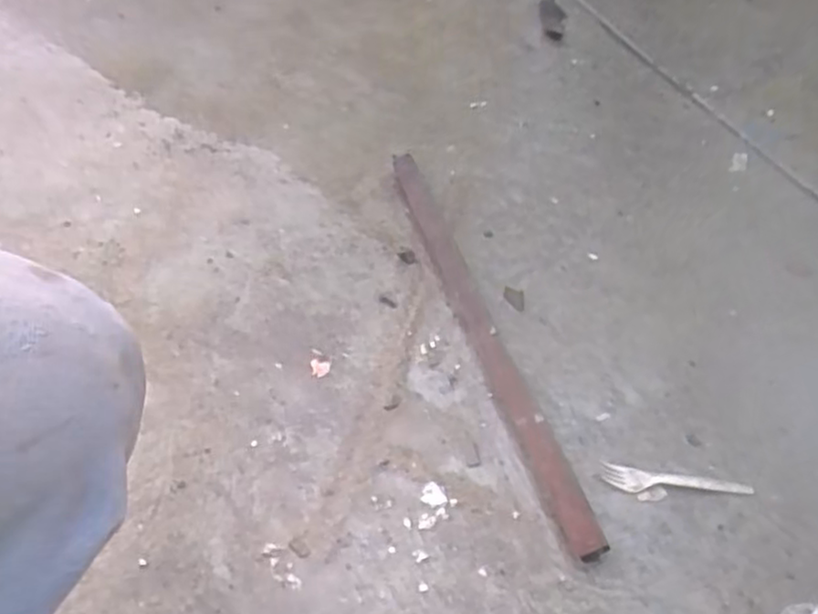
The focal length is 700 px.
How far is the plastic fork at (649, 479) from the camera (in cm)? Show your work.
Edges: (602, 471), (753, 494)
Actual size ~ 14.4 cm
Size in the image = sqrt((753 - 602)**2 + (494 - 471)**2) = 153 px
Depth = focal length * actual size / size in the image = 700 * 14.4 / 153 = 65.9 cm
